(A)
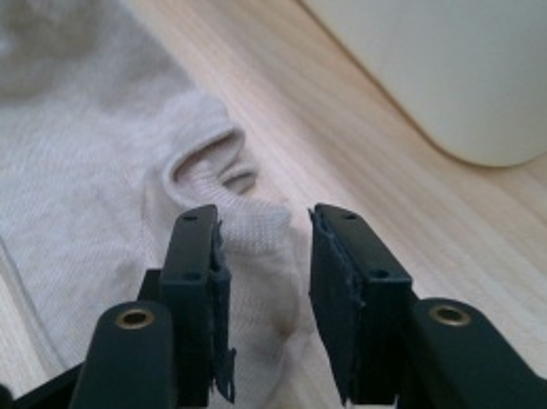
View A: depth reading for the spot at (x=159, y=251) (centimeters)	12.9
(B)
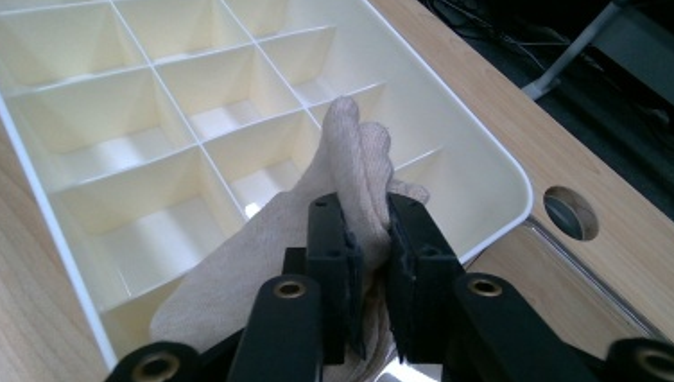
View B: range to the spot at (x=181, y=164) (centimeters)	19.3
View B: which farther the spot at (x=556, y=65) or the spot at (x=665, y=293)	spot at (x=556, y=65)
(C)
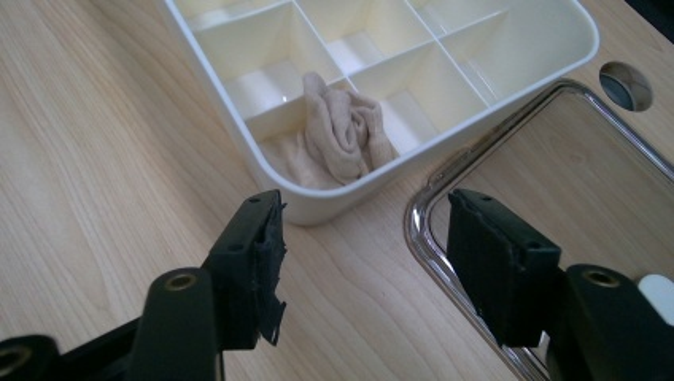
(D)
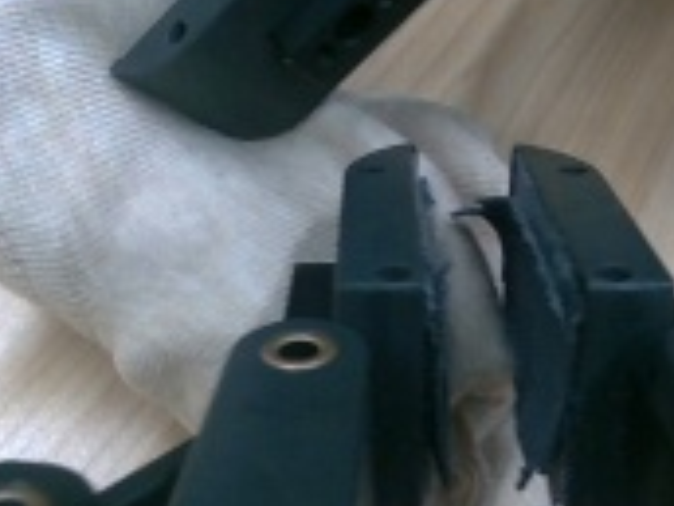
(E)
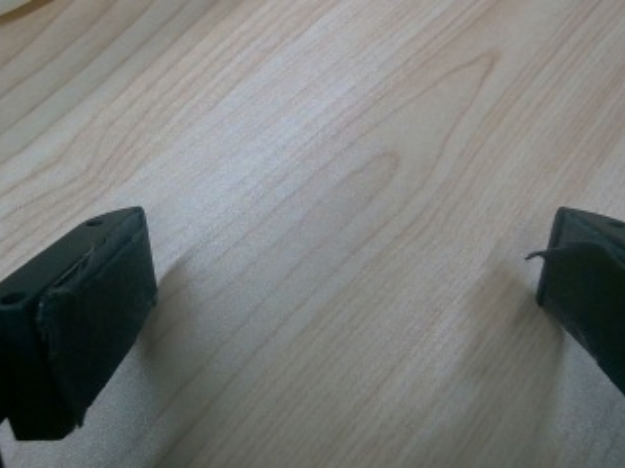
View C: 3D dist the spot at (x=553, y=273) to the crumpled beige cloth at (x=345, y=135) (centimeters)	10.9
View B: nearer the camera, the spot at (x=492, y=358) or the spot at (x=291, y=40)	spot at (x=492, y=358)
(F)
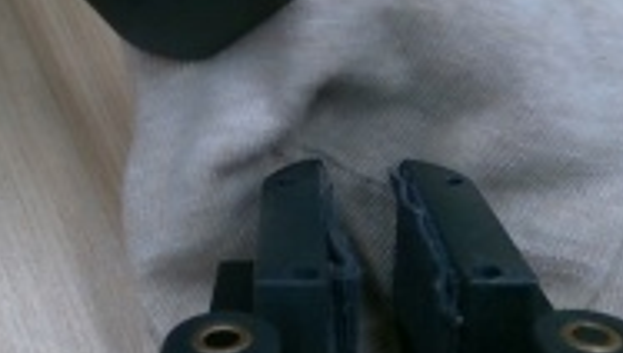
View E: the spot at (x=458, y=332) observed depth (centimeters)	9.4
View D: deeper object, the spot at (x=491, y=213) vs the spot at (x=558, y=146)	spot at (x=558, y=146)
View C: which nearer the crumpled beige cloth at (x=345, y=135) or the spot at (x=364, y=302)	crumpled beige cloth at (x=345, y=135)
